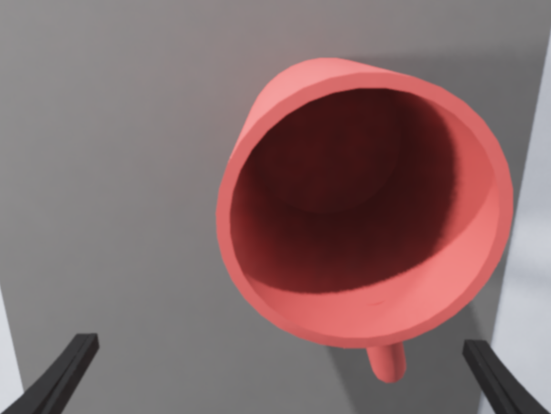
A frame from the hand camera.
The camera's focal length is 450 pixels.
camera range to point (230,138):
7.4 inches
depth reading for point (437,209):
5.4 inches
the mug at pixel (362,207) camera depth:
7.4 inches
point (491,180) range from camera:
4.0 inches
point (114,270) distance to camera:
8.2 inches
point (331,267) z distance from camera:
5.8 inches
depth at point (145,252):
8.1 inches
